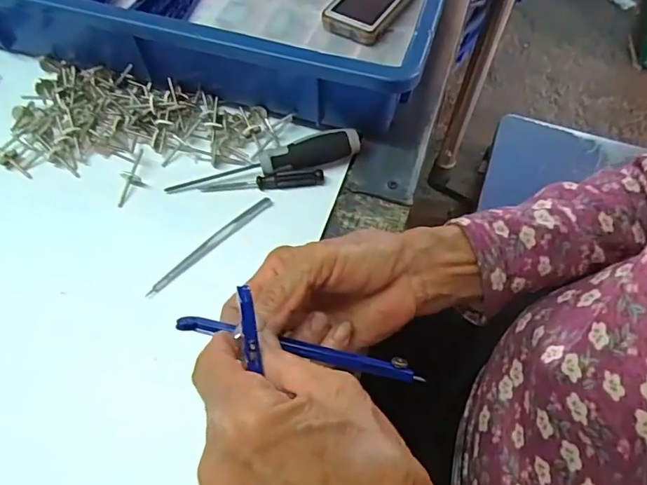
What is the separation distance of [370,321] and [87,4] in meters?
0.32

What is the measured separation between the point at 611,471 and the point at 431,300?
0.369 feet

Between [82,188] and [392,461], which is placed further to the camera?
[82,188]

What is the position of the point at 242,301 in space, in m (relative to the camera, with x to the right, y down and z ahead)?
(-0.035, 0.025, 0.209)

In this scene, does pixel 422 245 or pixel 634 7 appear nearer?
pixel 422 245

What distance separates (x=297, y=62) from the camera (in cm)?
33.8

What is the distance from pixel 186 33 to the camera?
0.35 m

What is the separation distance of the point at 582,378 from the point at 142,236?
306 mm

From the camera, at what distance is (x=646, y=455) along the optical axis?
0.672 feet

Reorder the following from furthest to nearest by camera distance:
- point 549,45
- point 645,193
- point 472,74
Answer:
point 549,45, point 472,74, point 645,193

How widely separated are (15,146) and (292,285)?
284 mm

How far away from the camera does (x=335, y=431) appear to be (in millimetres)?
163

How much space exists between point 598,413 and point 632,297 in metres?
0.05

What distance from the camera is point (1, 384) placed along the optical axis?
12.68 inches

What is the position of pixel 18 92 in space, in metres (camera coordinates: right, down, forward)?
(-0.259, -0.128, 0.417)

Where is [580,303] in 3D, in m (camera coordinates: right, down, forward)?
(0.143, 0.034, 0.273)

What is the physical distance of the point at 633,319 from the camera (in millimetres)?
216

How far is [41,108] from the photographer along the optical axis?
40.7 cm

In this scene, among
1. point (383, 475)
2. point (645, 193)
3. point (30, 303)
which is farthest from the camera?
point (30, 303)

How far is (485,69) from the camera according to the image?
2.972 ft

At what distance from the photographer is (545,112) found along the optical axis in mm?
1425

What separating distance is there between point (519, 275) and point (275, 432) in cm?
19.5

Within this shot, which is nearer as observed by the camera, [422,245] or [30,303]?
[422,245]
